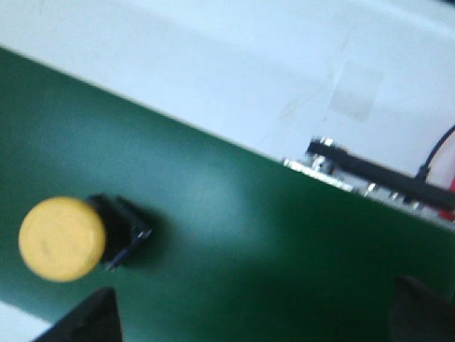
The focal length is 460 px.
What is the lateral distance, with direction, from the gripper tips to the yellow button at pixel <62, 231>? left 3.8 inches
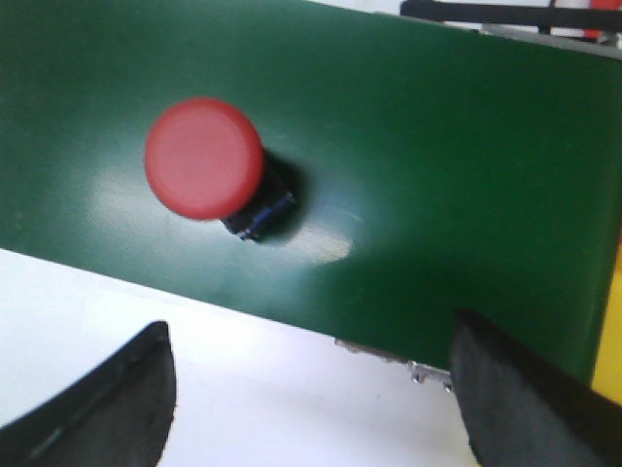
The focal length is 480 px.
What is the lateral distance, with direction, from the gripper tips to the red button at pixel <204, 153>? left 1.4 inches
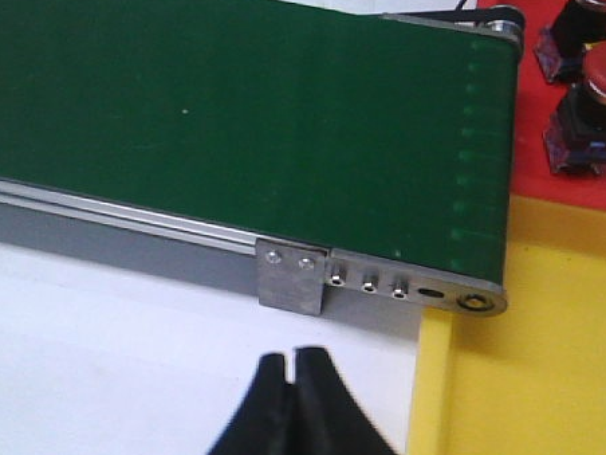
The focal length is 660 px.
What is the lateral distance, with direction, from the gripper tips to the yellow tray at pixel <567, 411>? right 5.2 inches
